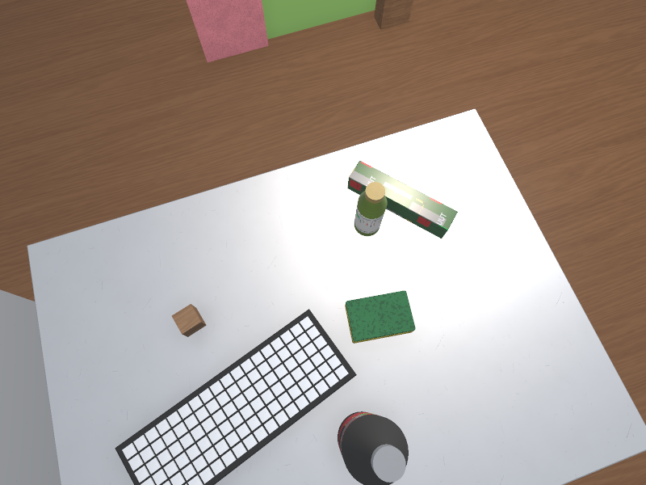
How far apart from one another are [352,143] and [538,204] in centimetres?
68.9

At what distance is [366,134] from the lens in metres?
1.68

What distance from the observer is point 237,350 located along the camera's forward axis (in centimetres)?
74.0

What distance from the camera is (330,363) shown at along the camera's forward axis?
717mm

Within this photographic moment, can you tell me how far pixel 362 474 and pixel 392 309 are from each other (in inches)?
11.41

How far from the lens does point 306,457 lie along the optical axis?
2.259 feet

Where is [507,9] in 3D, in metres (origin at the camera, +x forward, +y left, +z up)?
(1.876, -0.763, 0.963)

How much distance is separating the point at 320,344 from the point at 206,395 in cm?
19.2

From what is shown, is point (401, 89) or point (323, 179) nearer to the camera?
point (323, 179)

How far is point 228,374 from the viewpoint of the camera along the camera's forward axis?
28.01 inches

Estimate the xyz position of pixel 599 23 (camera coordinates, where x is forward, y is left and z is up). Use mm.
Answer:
(1852, -1129, 895)

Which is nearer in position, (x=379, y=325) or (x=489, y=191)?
(x=379, y=325)

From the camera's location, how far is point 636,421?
70.5 centimetres

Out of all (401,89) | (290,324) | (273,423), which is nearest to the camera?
(273,423)

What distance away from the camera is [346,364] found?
719 mm

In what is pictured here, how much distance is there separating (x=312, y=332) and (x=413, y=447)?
232 millimetres

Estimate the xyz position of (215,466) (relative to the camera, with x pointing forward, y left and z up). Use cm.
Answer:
(66.9, 15.9, -33.0)

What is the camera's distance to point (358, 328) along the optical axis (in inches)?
28.47

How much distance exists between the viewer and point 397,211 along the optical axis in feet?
2.64

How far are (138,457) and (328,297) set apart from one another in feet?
1.23

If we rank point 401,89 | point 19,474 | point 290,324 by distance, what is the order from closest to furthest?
1. point 290,324
2. point 19,474
3. point 401,89

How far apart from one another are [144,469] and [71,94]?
1560 millimetres

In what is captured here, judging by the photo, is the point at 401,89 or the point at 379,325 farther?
the point at 401,89
